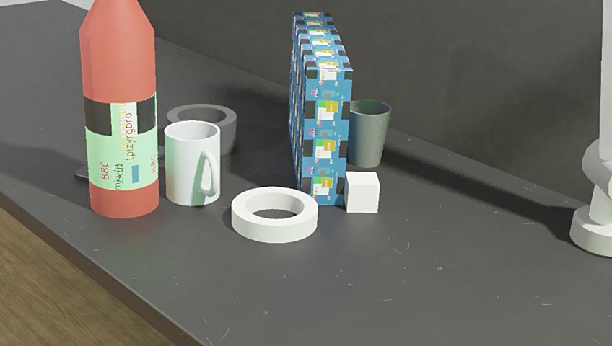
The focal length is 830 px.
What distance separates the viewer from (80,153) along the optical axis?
123.9 centimetres

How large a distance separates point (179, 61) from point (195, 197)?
2.136 ft

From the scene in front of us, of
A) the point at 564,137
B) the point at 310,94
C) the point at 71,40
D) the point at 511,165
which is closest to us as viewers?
the point at 310,94

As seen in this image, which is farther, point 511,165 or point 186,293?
point 511,165

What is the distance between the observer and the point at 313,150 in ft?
3.550

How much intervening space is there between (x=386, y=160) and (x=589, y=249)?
351mm

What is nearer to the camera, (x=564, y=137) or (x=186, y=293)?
(x=186, y=293)

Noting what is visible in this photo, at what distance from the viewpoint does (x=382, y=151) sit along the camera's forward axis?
1.300 metres

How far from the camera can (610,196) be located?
98.9 centimetres

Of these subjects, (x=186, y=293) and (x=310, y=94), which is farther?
(x=310, y=94)

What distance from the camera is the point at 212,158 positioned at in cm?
105.3

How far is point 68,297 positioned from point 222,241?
3.857 feet

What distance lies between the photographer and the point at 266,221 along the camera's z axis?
1017 millimetres

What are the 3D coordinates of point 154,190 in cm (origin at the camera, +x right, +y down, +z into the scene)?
(-19.7, 2.3, 107.4)

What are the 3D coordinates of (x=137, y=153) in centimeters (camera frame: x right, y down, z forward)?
(-20.9, -2.5, 102.9)

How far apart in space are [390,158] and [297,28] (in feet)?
0.802

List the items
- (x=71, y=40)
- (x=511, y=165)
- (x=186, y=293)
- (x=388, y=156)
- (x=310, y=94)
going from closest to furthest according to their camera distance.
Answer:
(x=186, y=293), (x=310, y=94), (x=388, y=156), (x=511, y=165), (x=71, y=40)

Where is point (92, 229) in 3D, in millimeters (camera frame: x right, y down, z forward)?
(-264, 70, 1027)

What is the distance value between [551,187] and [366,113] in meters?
0.399

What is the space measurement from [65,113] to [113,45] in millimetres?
460

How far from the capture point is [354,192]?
1.092 metres

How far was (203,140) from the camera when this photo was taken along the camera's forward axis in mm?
1066

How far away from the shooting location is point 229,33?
1.990 meters
